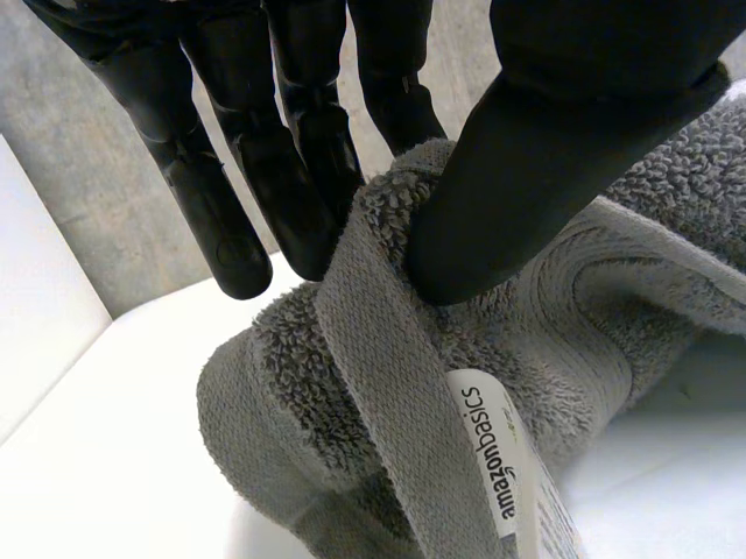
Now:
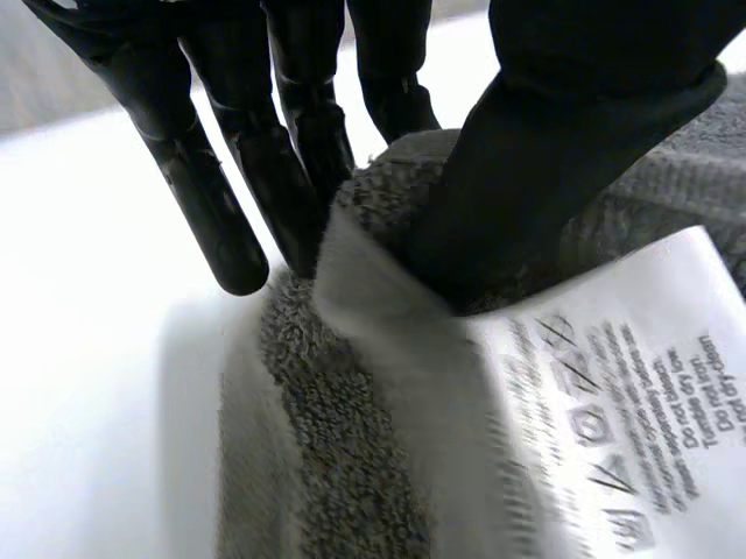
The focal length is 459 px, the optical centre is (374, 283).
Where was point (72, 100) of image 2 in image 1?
[204, 265]
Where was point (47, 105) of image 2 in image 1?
[184, 271]
